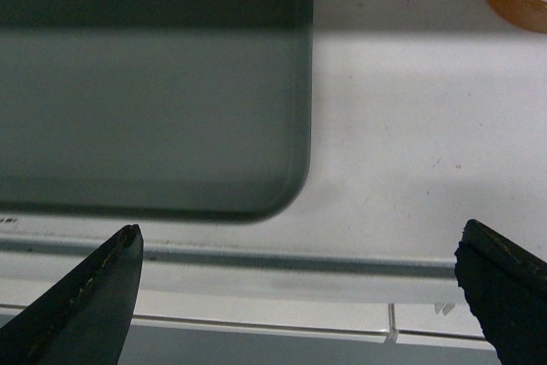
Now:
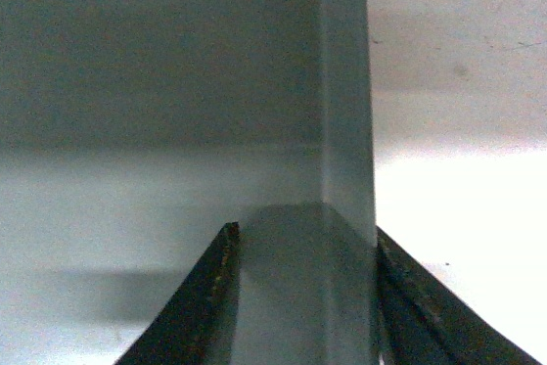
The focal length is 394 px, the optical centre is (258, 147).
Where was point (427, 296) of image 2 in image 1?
on the gripper
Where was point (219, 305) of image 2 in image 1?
on the gripper
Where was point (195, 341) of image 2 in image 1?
on the gripper
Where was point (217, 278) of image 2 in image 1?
on the gripper
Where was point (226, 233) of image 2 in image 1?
on the gripper
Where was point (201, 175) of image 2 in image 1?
[252, 45]
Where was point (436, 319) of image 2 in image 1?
on the gripper
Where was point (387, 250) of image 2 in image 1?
on the gripper
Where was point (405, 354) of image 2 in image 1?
on the gripper
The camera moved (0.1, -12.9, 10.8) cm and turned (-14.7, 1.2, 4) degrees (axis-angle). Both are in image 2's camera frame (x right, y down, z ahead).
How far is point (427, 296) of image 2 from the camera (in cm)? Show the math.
Same point in image 1: it moves with the camera, so can't triangulate
Depth ≈ 7.1 cm
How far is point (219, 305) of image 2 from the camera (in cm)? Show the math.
Same point in image 1: it moves with the camera, so can't triangulate
Depth ≈ 8.0 cm
